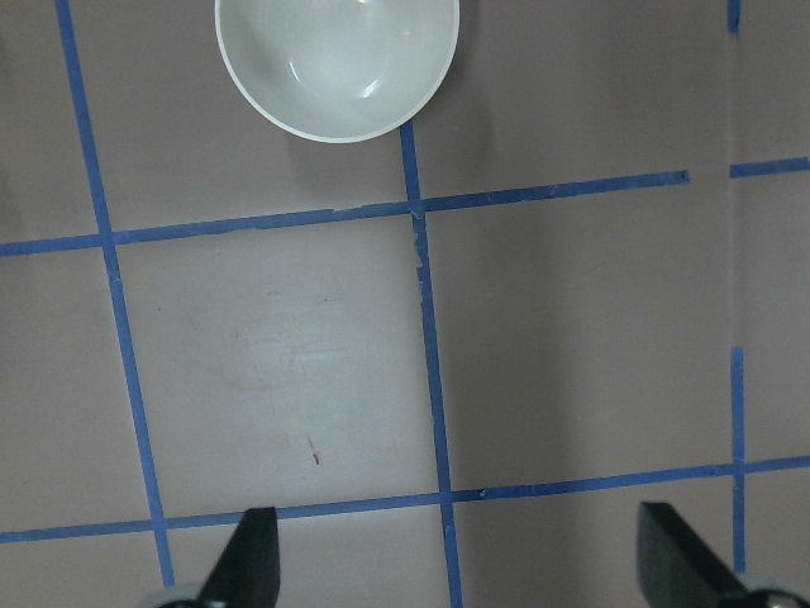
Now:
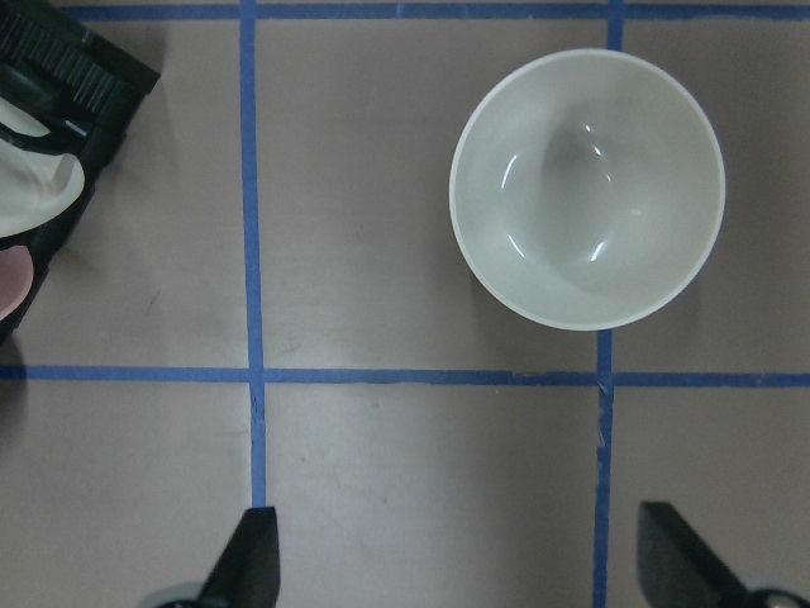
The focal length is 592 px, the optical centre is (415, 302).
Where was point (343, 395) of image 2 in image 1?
[186, 248]
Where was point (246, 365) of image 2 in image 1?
[96, 231]
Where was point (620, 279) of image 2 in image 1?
[404, 105]
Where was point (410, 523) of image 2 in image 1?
[265, 358]
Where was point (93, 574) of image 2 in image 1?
out of view
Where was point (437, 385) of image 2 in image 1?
[268, 229]
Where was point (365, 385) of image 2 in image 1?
[204, 236]
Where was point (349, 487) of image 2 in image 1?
[206, 331]
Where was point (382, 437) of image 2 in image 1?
[227, 282]
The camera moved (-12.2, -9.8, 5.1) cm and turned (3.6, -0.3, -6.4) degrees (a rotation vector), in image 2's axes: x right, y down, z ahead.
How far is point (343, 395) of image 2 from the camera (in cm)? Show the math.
Match in image 1: (186, 248)
Lens distortion: small
With the camera's turn undone = (186, 248) rotated by (-3.6, 0.3, 6.4) degrees = (196, 261)
Disparity in x = 196 - 343 = -147 px
Pixels from centre = 196 - 415 = -219 px
Depth = (focal length * move right - pixels from centre * move ahead) / disparity = (592 * (-12.2) - (-219) * 5.1) / (-147) = (-7222.4 - (-1116.9)) / (-147) = -6105.5 / (-147) = 41.5 cm
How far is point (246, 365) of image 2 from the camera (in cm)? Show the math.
Match in image 1: (96, 231)
Lens distortion: small
With the camera's turn undone = (96, 231) rotated by (-3.6, 0.3, 6.4) degrees = (110, 234)
Disparity in x = 110 - 246 = -136 px
Pixels from centre = 110 - 415 = -305 px
Depth = (focal length * move right - pixels from centre * move ahead) / disparity = (592 * (-12.2) - (-305) * 5.1) / (-136) = (-7222.4 - (-1555.5)) / (-136) = -5666.9 / (-136) = 41.7 cm
